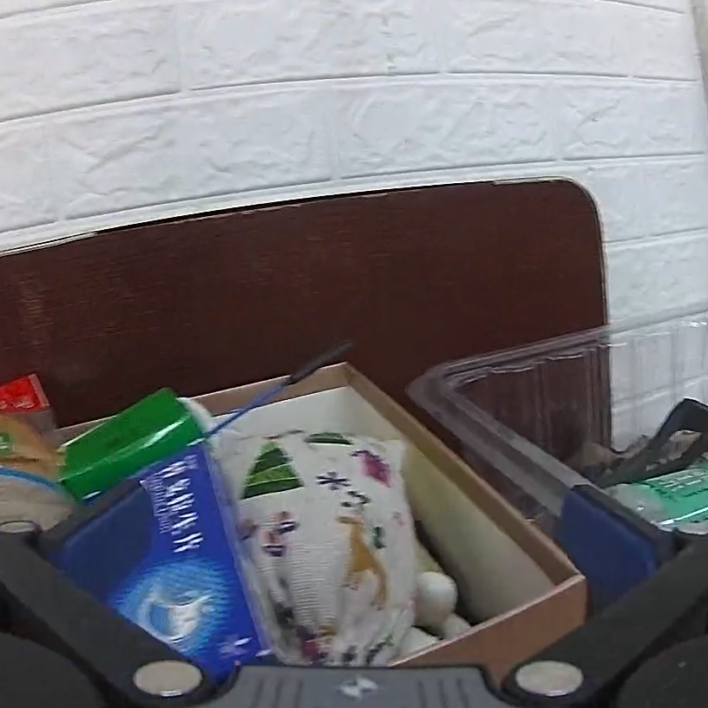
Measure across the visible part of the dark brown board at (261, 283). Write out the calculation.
Real size ≈ 10.5 cm
Edges: (254, 208), (271, 376)
Apparent size = √((271 - 254)² + (376 - 208)²) = 169 px
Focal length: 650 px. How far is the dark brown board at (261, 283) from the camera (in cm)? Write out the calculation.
Distance = focal length × real size / apparent size = 650 × 10.5 / 169 = 40.4 cm
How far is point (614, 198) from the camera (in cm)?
51.7
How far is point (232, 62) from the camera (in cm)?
40.3
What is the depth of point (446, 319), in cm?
43.2
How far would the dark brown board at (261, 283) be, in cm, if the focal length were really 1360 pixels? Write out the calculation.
Distance = focal length × real size / apparent size = 1360 × 10.5 / 169 = 84.5 cm
